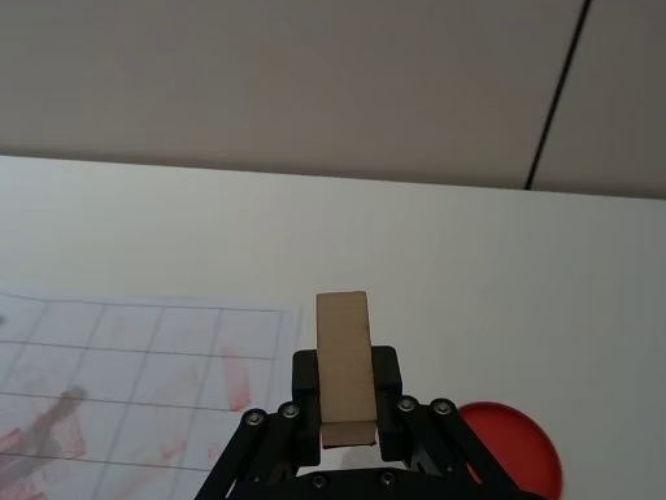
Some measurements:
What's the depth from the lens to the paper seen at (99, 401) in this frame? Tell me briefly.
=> About 30.1 cm.
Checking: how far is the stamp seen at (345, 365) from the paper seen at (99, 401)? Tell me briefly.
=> That's roughly 20.5 cm.
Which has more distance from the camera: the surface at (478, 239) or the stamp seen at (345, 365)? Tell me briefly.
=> Probably the surface at (478, 239).
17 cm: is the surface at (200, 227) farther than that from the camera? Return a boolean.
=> True
